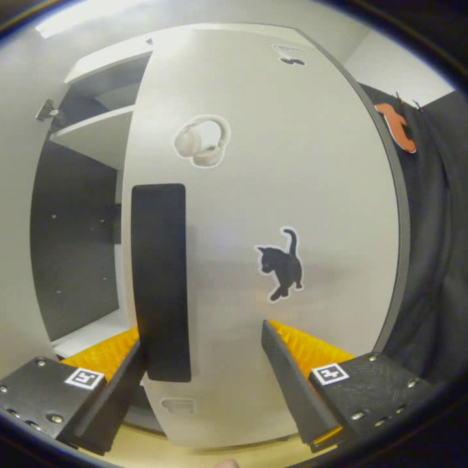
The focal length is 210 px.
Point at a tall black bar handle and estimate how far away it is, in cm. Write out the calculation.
Pixel: (160, 279)
Endpoints: (133, 283), (187, 282)
Apparent size = sqrt((187 - 133)^2 + (283 - 282)^2) = 54 px
True size: about 3.1 cm
Distance = focal length * true size / apparent size = 210 * 3.1 / 54 = 12.1 cm
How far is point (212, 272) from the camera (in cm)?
14.1
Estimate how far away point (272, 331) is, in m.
0.12
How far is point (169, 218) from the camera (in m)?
0.11
